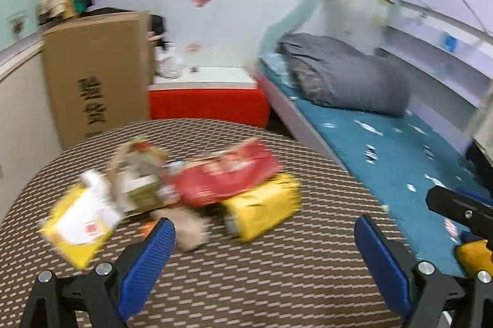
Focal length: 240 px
Operator: From the camera, how far is the round worktop located at (x=246, y=312)?
Robot: 18.3 centimetres
Operator: The cardboard box located at (x=97, y=79) and the yellow-and-white packet located at (x=79, y=230): which one is nearer to the camera?
Robot: The yellow-and-white packet
Operator: What gripper opening do I need for the yellow packet located at (x=262, y=211)?
Robot: 5.1 centimetres
Operator: What's the as-the-crow-flies distance from the cardboard box located at (x=97, y=79) to the red bench located at (x=208, y=103)?
Robot: 72.5 centimetres
Operator: How far is the red bench located at (x=208, y=103) from where the picture was taken?
Robot: 137.9 centimetres
